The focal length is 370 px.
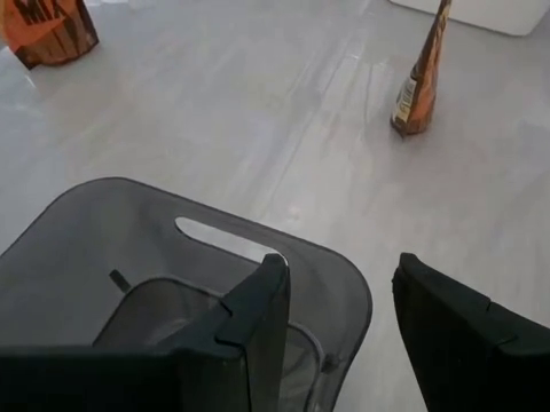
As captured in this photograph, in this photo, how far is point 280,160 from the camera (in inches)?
11.25

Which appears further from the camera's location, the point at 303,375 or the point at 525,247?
the point at 525,247

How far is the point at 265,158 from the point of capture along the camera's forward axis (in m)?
0.29

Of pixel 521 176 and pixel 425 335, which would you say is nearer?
pixel 425 335

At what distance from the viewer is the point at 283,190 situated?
269 mm

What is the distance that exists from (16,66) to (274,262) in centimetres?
36.1

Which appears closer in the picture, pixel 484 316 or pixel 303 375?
pixel 484 316

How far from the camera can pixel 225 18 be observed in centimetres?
40.0

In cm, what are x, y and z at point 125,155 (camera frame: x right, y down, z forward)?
(-11.1, -3.8, 28.8)

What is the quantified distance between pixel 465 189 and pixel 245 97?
19.7 cm

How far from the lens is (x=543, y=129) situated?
1.018ft

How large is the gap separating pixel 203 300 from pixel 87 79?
236mm

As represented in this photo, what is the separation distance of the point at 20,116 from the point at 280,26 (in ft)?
0.83

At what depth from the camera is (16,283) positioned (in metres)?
0.15

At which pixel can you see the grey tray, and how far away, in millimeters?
(154,247), 201 millimeters

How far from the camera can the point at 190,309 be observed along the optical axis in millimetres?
218

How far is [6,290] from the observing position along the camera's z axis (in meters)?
0.15

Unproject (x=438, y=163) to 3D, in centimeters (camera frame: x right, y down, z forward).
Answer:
(13.1, -3.4, 28.7)
